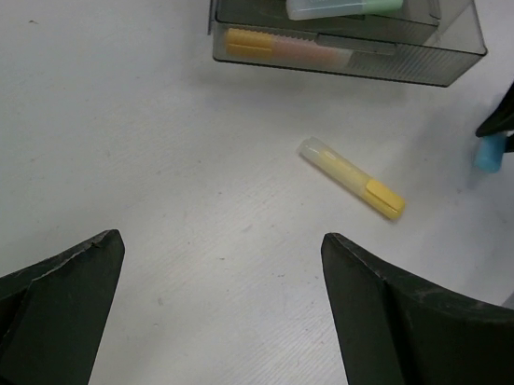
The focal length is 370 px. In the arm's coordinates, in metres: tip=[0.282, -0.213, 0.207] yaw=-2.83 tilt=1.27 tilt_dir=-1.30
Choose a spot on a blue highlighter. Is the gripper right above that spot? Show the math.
Blue highlighter: at (489, 151)
Where the gripper would land: (199, 296)
Offset right in the image ≈ 0.286 m
Offset up in the image ≈ 0.143 m
Image right, in the arm's axes = (cos(yaw), sin(yaw)) = (cos(-2.83), sin(-2.83)) = (-0.952, -0.307)
Image up, in the arm's axes = (-sin(yaw), cos(yaw)) = (0.307, -0.952)
Move = offset right · image right + offset up · image up = 0.286 · (-0.952, -0.307) + 0.143 · (0.307, -0.952) = (-0.228, -0.224) m
New position = tip + move = (0.282, -0.213) + (-0.228, -0.224) = (0.054, -0.437) m
Distance to move = √((-0.228)² + (-0.224)²) = 0.320 m
Lined up (within 0.02 m)? 0.320 ≥ 0.02, so no
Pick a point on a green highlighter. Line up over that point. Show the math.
Green highlighter: at (342, 4)
Where the gripper would land: (199, 296)
Offset right in the image ≈ 0.125 m
Offset up in the image ≈ 0.271 m
Image right, in the arm's axes = (cos(yaw), sin(yaw)) = (cos(-2.83), sin(-2.83)) = (-0.952, -0.307)
Image up, in the arm's axes = (-sin(yaw), cos(yaw)) = (0.307, -0.952)
Move = offset right · image right + offset up · image up = 0.125 · (-0.952, -0.307) + 0.271 · (0.307, -0.952) = (-0.036, -0.296) m
New position = tip + move = (0.282, -0.213) + (-0.036, -0.296) = (0.246, -0.509) m
Distance to move = √((-0.036)² + (-0.296)²) = 0.298 m
Lined up before moving (within 0.02 m)? 0.298 ≥ 0.02, so no
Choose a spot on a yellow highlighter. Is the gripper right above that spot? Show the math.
Yellow highlighter: at (354, 179)
Where the gripper would land: (199, 296)
Offset right in the image ≈ 0.148 m
Offset up in the image ≈ 0.115 m
Image right, in the arm's axes = (cos(yaw), sin(yaw)) = (cos(-2.83), sin(-2.83)) = (-0.952, -0.307)
Image up, in the arm's axes = (-sin(yaw), cos(yaw)) = (0.307, -0.952)
Move = offset right · image right + offset up · image up = 0.148 · (-0.952, -0.307) + 0.115 · (0.307, -0.952) = (-0.106, -0.155) m
New position = tip + move = (0.282, -0.213) + (-0.106, -0.155) = (0.176, -0.368) m
Distance to move = √((-0.106)² + (-0.155)²) = 0.188 m
Lined up (within 0.02 m)? 0.188 ≥ 0.02, so no
